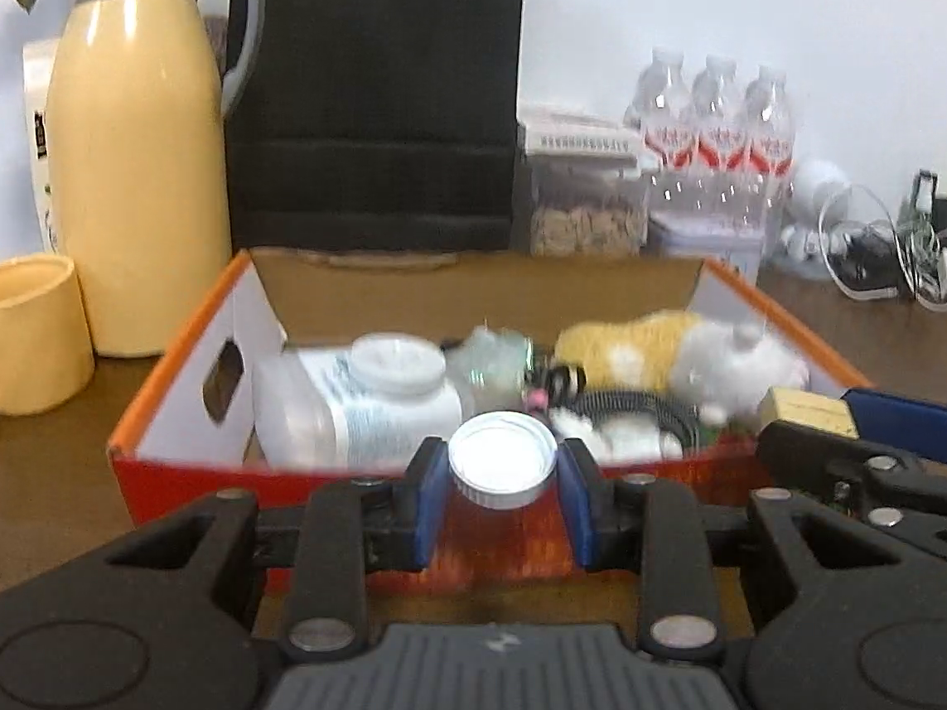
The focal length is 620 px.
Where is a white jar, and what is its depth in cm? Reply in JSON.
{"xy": [359, 408], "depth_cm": 23.0}
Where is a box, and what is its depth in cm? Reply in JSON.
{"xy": [179, 445], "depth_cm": 23.1}
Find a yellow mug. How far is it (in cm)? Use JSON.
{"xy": [18, 326], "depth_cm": 28.5}
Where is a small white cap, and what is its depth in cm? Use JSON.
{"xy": [501, 456], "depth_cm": 15.7}
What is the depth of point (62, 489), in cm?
25.2
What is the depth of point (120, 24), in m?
0.317
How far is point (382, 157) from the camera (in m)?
0.506
